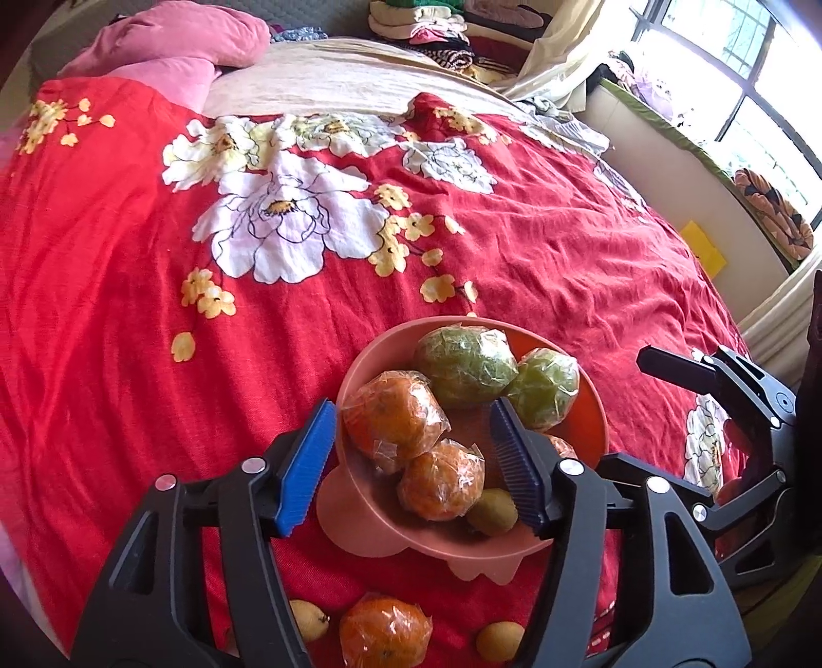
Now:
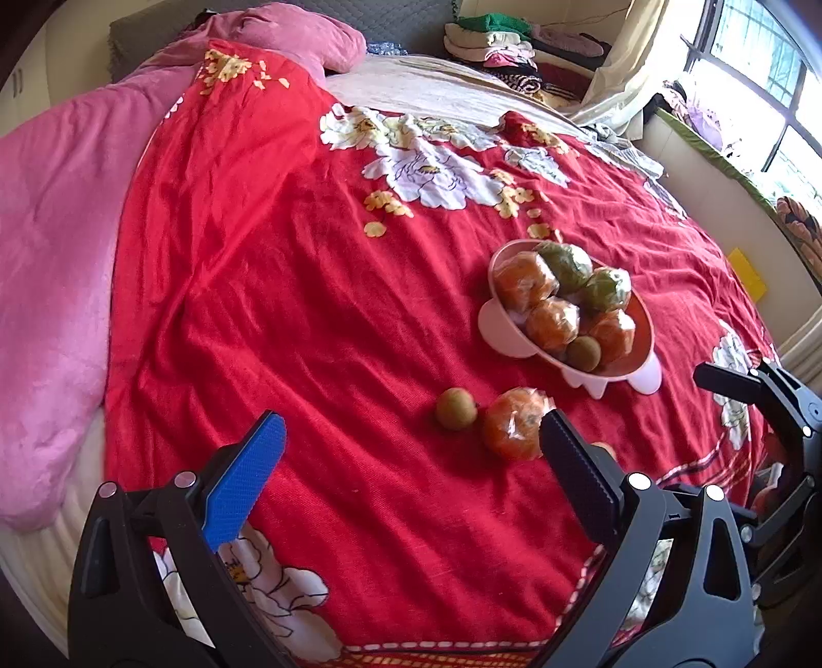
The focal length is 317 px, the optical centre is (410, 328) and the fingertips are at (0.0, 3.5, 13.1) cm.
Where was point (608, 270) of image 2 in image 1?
[544, 359]
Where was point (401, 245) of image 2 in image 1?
[210, 377]
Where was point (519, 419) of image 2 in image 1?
[368, 659]
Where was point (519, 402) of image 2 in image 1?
[370, 636]
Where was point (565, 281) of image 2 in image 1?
[470, 398]
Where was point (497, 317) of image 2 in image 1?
[346, 499]
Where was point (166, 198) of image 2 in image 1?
out of view
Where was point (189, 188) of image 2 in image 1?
out of view
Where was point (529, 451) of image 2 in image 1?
out of view
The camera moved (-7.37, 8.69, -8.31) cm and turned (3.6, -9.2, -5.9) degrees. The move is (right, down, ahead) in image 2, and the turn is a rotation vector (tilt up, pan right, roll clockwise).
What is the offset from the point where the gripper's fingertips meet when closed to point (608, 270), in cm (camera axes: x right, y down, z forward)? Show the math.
In image 1: (544, 359)
Lens distortion: too large to triangulate
Depth by eye ≈ 23.0 cm
Right of the camera ≈ 17.0 cm
Down from the camera ≈ -5.0 cm
From the fingertips = (right, down, depth) − fingertips = (17.0, -5.0, 23.0) − (0.0, 3.5, 13.1) = (17.0, -8.5, 9.9) cm
Between the fingers? no
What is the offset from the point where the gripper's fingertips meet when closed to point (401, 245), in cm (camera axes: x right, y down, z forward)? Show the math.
In image 1: (210, 377)
Lens distortion: too large to triangulate
Depth by eye ≈ 23.4 cm
Right of the camera ≈ -0.7 cm
Down from the camera ≈ -6.3 cm
From the fingertips = (right, down, depth) − fingertips = (-0.7, -6.3, 23.4) − (0.0, 3.5, 13.1) = (-0.7, -9.8, 10.3) cm
Between the fingers? no
